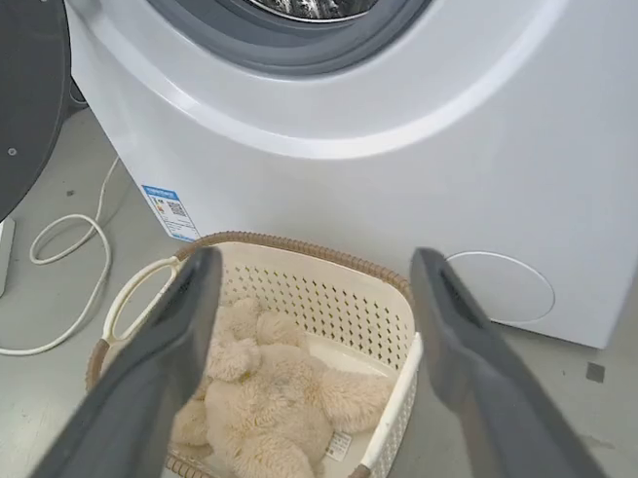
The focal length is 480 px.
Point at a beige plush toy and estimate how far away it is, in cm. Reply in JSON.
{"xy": [280, 400], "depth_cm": 44.1}
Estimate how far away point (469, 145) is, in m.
0.381
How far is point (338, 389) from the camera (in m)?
0.467
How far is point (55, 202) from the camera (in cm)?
101.6
